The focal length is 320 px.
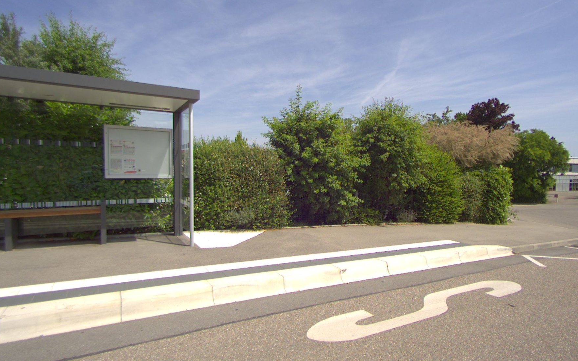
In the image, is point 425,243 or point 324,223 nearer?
point 425,243

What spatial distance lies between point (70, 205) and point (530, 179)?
158ft

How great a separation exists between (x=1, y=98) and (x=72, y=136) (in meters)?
1.21

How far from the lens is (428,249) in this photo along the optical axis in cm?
635

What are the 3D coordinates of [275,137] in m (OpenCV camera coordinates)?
(-0.37, -1.10, 8.64)

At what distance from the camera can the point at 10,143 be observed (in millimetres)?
5517

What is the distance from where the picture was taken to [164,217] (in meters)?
7.64

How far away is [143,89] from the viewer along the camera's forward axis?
4923 mm

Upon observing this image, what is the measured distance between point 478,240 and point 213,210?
628 centimetres

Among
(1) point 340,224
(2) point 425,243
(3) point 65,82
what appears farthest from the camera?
(1) point 340,224

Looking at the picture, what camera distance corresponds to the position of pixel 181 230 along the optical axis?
7028 millimetres

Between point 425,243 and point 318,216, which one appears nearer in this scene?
point 425,243

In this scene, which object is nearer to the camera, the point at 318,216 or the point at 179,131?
the point at 179,131

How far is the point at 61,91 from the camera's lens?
5.94 m

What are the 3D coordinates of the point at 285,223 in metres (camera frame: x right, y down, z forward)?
(-0.11, 1.11, 8.74)

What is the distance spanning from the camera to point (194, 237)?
6426mm

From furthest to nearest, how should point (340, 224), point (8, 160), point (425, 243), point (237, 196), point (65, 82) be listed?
point (340, 224) > point (237, 196) > point (425, 243) > point (8, 160) > point (65, 82)

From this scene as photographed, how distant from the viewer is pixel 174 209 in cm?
666

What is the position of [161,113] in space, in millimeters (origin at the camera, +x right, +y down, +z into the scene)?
(-2648, -1338, 6721)

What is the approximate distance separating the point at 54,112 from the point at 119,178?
158 centimetres

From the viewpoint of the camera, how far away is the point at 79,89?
19.6 ft

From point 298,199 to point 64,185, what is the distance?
5426mm

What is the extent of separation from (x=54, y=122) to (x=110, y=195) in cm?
162
